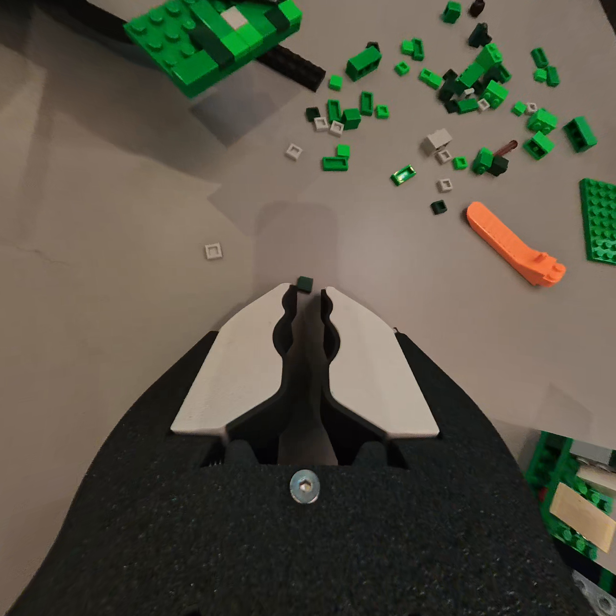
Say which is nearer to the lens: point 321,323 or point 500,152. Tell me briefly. Should be point 321,323.
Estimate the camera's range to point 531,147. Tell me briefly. Its depth is about 19.1 centimeters.
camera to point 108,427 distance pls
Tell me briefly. The camera is 12.2 centimeters from point 108,427.
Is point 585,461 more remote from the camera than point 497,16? no
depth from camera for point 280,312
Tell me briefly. Maybe 10.3 centimeters.
